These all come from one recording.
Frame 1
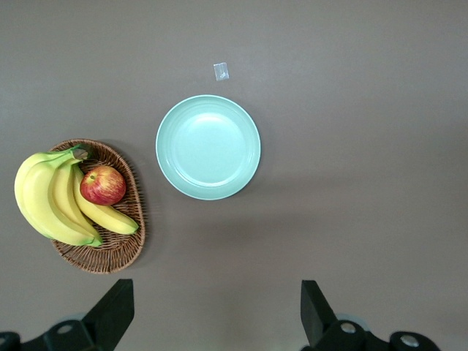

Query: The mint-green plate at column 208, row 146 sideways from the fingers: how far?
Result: left: 1.7 inches
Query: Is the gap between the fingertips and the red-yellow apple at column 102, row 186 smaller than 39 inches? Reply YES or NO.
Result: YES
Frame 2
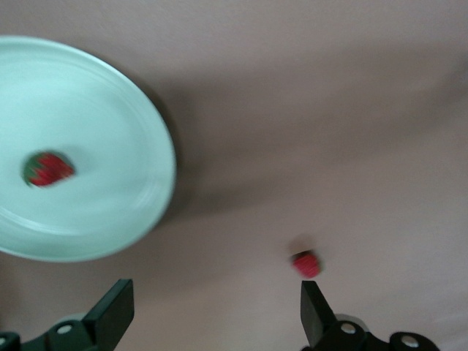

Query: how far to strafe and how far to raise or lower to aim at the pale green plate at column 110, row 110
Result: left: 3.9 inches, up: 4.5 inches
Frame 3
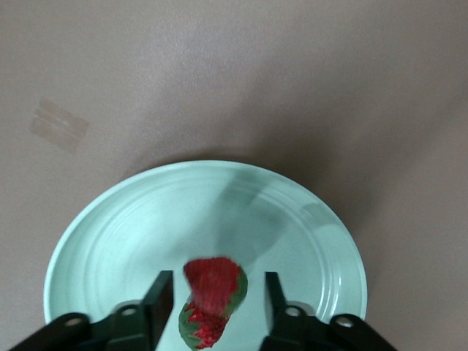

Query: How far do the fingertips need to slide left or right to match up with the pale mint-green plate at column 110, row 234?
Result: left: 2.7 inches
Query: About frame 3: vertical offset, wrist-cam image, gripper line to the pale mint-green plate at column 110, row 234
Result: up: 1.1 inches
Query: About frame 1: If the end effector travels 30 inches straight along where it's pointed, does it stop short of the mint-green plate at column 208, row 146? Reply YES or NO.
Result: NO
